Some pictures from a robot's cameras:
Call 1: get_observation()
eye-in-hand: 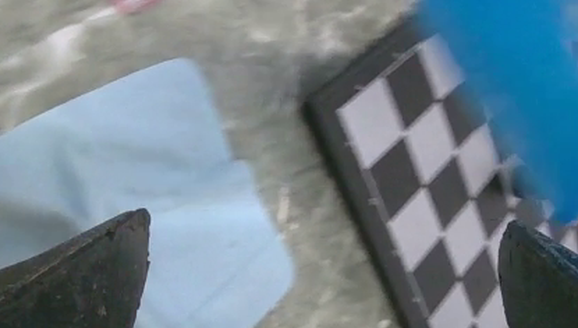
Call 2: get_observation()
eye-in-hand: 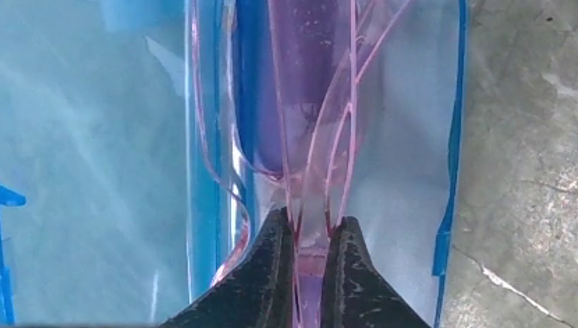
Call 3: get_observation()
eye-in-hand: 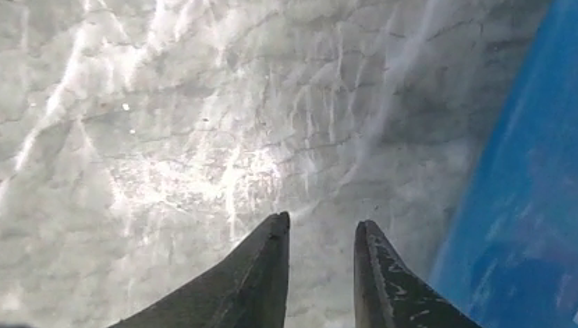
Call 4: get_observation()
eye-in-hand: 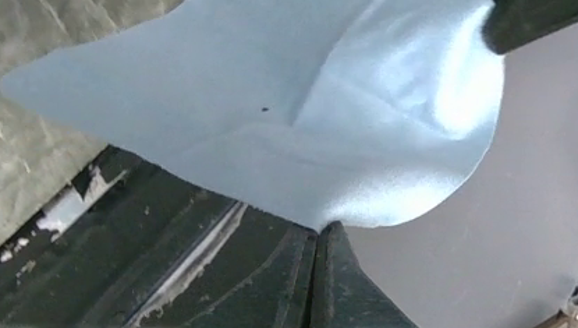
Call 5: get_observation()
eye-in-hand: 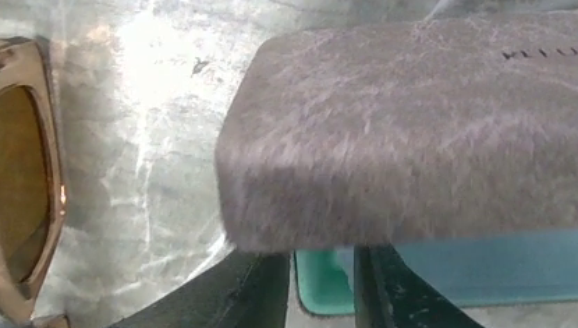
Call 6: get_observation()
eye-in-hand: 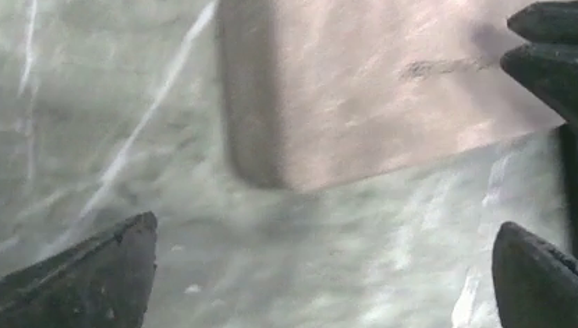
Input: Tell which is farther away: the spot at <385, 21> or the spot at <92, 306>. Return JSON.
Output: {"result": "spot at <385, 21>"}
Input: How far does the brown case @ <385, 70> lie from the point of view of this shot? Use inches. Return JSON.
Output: {"result_in": 7.3}
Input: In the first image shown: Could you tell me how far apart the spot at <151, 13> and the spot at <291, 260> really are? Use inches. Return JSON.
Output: {"result_in": 5.4}
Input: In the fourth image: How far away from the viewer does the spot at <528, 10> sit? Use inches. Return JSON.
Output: {"result_in": 6.8}
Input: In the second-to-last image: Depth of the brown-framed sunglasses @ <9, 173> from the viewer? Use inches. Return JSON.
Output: {"result_in": 6.1}
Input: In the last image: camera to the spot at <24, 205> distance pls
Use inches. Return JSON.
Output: {"result_in": 6.5}
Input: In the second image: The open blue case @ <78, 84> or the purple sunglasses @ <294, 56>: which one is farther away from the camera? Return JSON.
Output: {"result": "open blue case"}
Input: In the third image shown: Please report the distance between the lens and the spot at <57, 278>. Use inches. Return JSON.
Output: {"result_in": 8.3}
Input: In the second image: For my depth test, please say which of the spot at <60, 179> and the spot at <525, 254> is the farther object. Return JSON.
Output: {"result": "spot at <60, 179>"}
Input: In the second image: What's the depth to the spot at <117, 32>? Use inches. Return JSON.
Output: {"result_in": 6.8}
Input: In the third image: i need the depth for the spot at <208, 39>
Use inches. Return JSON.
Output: {"result_in": 6.8}
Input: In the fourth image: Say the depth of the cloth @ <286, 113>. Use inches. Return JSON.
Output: {"result_in": 7.4}
